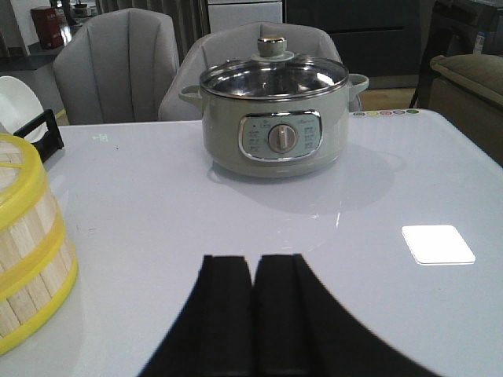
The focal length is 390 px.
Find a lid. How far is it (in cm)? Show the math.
Position in the image: (304, 71)
Endpoints: (213, 68), (345, 68)
Size in pixels = 345 − 213 = 132 px
Physical size ≈ 22.0 cm
Depth = focal length × physical size / size in pixels = 390 × 22.0 / 132 = 65.0 cm
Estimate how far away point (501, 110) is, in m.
1.217
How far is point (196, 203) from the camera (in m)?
0.574
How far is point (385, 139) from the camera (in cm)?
72.9
